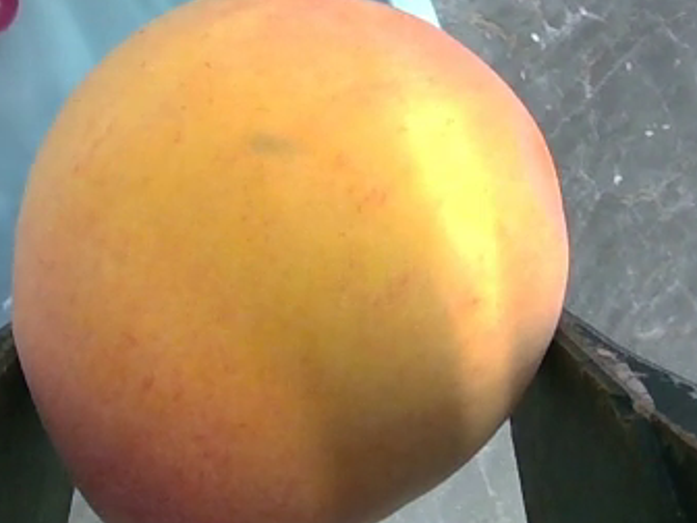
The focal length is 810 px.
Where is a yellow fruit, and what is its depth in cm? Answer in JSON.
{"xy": [293, 239], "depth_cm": 8.9}
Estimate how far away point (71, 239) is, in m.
0.09
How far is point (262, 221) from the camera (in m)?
0.09
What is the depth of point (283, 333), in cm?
9.0
